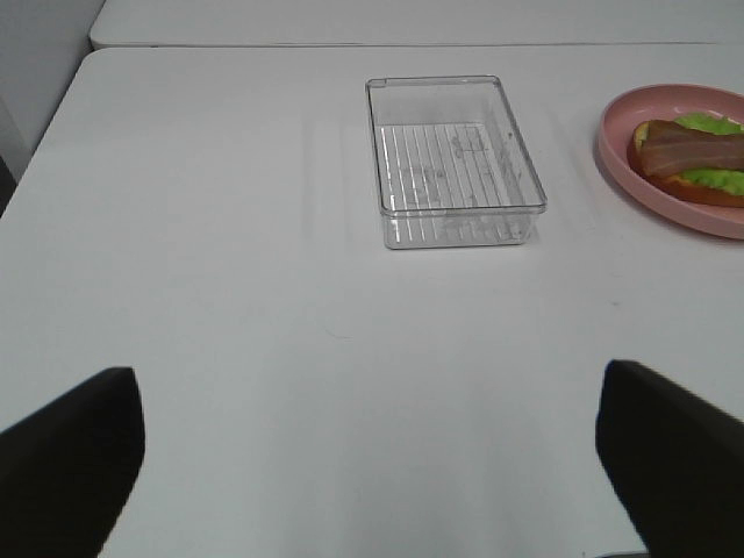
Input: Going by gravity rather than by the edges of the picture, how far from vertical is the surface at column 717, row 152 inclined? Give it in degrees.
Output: 85°.
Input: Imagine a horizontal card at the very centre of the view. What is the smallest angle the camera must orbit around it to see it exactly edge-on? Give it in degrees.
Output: 51°.
